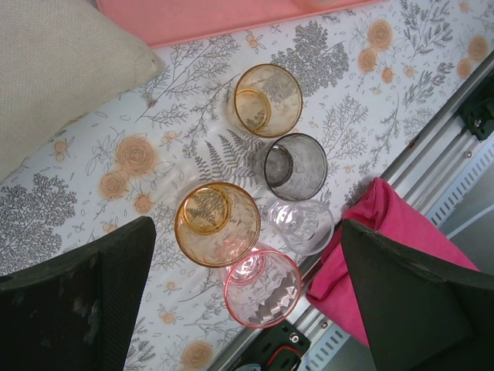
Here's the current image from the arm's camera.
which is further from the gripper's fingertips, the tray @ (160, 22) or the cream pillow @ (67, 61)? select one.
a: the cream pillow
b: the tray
b
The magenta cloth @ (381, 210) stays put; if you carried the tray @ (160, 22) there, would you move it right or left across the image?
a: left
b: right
b
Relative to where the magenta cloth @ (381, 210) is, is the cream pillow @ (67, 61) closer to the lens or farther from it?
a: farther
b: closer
b
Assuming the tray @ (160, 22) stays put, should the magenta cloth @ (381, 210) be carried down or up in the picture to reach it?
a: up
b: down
a
